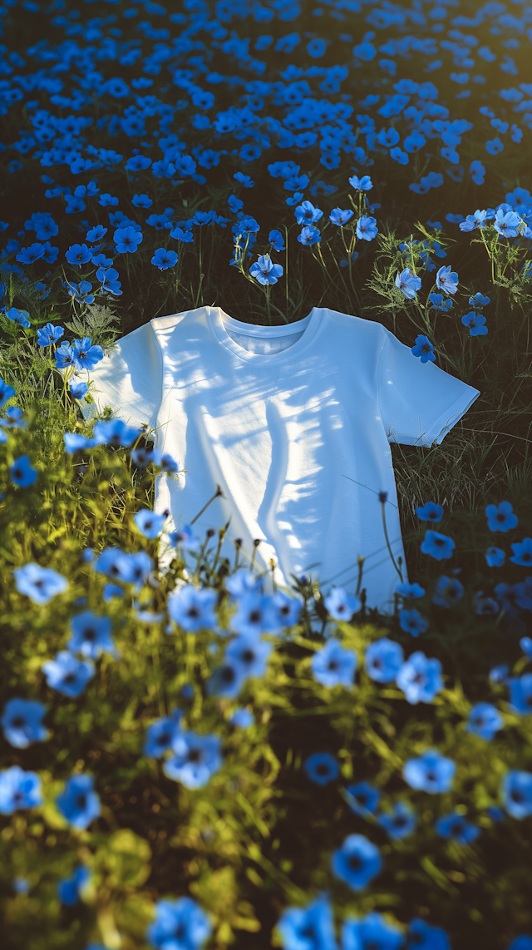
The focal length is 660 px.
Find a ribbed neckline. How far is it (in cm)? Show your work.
Pixel: (264, 333)
Edges: (213, 332), (314, 335)
Apparent size = √((314 − 213)² + (335 − 332)²) = 101 px
True size ≈ 19.6 cm
Distance = focal length × true size / apparent size = 660 × 19.6 / 101 = 128.1 cm
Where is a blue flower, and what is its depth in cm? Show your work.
Pixel: (193, 759)
Edges: (174, 780), (214, 735)
Apparent size = √((214 − 174)² + (780 − 735)²) = 60 px
True size ≈ 6.3 cm
Distance = focal length × true size / apparent size = 660 × 6.3 / 60 = 69.3 cm
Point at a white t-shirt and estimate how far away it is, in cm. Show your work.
Pixel: (284, 432)
Edges: (107, 355), (392, 481)
Apparent size = √((392 − 107)² + (481 − 355)²) = 312 px
True size ≈ 57.5 cm
Distance = focal length × true size / apparent size = 660 × 57.5 / 312 = 121.6 cm
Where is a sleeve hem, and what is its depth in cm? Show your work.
Pixel: (439, 423)
Edges: (403, 445), (479, 395)
Apparent size = √((479 − 403)² + (445 − 395)²) = 91 px
True size ≈ 16.7 cm
Distance = focal length × true size / apparent size = 660 × 16.7 / 91 = 121.1 cm
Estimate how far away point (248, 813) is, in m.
0.764
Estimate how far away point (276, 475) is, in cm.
118.4
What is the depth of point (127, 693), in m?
0.811
